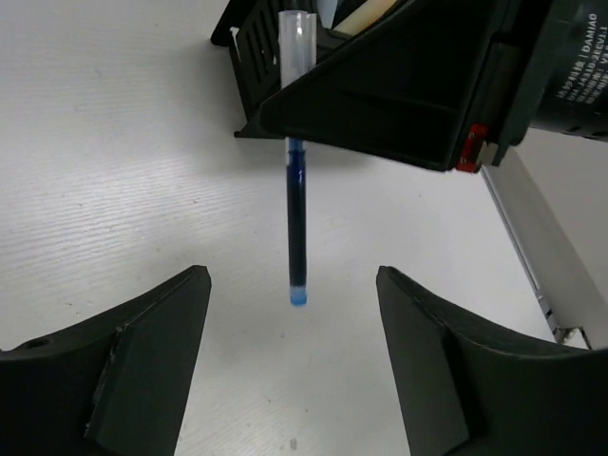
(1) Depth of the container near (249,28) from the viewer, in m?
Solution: Approx. 0.315 m
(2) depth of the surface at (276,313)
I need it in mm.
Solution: Approx. 315 mm
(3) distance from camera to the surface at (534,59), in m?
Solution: Approx. 0.129 m
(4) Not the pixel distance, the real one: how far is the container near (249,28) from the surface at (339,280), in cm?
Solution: Approx. 24.0 cm
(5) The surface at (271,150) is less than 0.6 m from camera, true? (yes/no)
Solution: Yes
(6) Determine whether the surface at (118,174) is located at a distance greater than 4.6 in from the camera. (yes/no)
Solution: Yes
